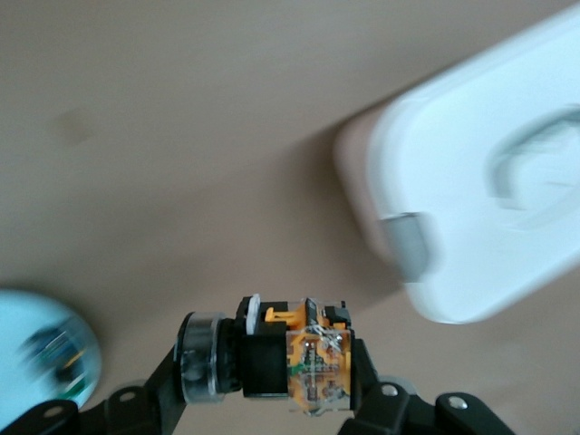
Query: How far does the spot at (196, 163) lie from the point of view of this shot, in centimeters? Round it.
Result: 39
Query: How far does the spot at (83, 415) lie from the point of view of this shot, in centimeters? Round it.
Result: 11
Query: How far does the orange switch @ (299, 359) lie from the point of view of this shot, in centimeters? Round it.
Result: 12
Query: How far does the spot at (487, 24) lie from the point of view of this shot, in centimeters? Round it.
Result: 44
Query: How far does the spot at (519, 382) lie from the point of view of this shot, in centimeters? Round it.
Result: 64
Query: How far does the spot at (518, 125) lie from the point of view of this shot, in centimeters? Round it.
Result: 31
